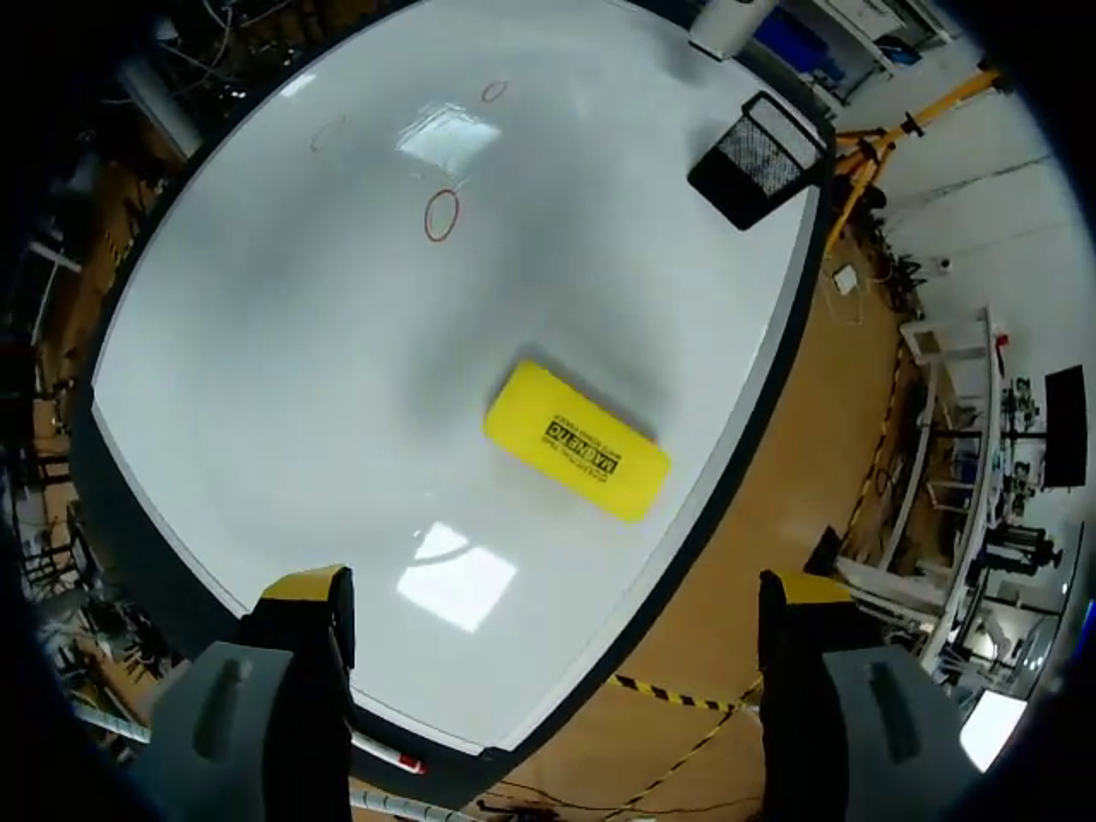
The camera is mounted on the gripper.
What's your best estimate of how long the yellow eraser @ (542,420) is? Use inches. Approximately 4.2 in.
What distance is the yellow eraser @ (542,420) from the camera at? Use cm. It's 19.8 cm away.
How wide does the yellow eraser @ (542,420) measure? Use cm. About 4.6 cm, judging by the image.
